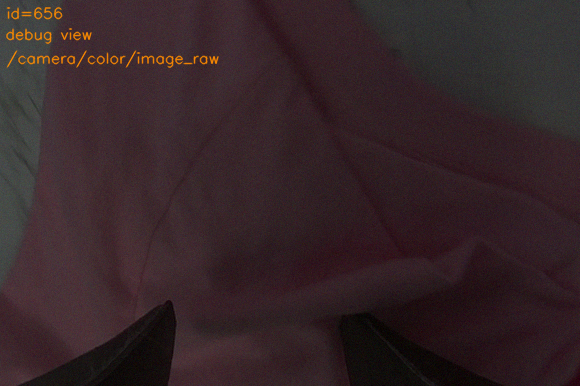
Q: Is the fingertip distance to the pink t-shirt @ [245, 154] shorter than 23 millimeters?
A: No.
